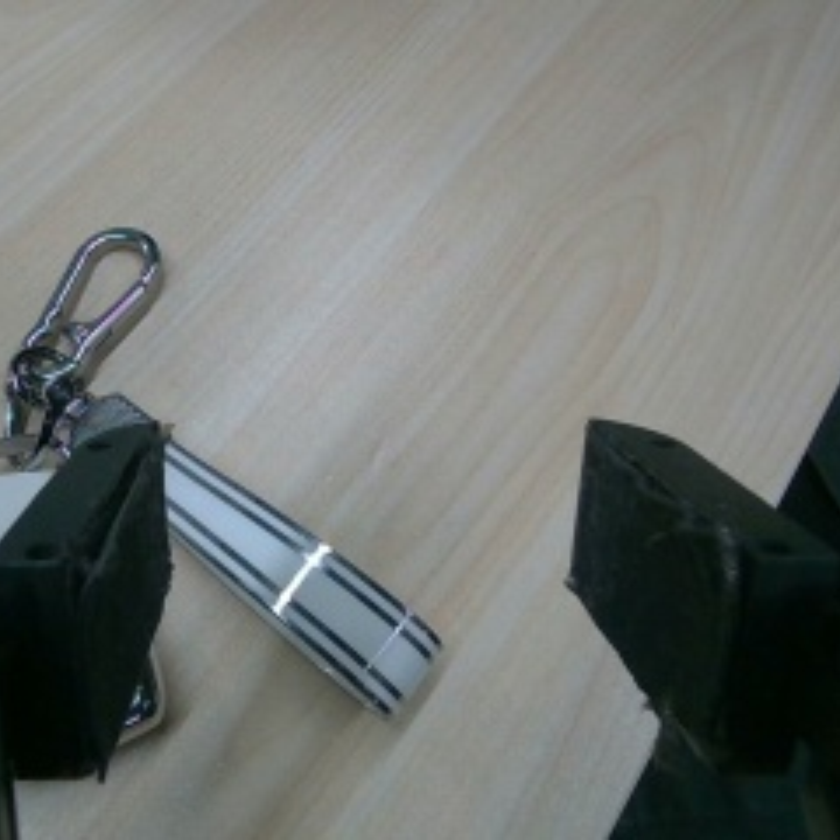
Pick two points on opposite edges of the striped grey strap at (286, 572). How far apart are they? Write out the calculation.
Physical size ≈ 1.7 cm
Opposite edges: (257, 611), (313, 539)
Size in pixels = √((313 - 257)² + (611 - 539)²) = 91 px
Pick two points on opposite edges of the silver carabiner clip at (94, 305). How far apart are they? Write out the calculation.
Physical size ≈ 5.9 cm
Opposite edges: (14, 432), (142, 231)
Size in pixels = √((142 - 14)² + (432 - 231)²) = 238 px
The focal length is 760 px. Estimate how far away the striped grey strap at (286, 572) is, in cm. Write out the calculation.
Distance from the camera = focal length × physical size / size in pixels = 760 × 1.7 / 91 = 14.2 cm
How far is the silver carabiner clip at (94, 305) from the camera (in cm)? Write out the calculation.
Distance from the camera = focal length × physical size / size in pixels = 760 × 5.9 / 238 = 18.8 cm
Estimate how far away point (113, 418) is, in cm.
16.6
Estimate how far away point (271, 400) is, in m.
0.177
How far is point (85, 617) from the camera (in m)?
0.069
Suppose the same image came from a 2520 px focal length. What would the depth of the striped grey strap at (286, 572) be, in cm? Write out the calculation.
Distance from the camera = focal length × physical size / size in pixels = 2520 × 1.7 / 91 = 47.1 cm
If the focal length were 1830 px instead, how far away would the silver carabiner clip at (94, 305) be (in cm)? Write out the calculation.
Distance from the camera = focal length × physical size / size in pixels = 1830 × 5.9 / 238 = 45.4 cm
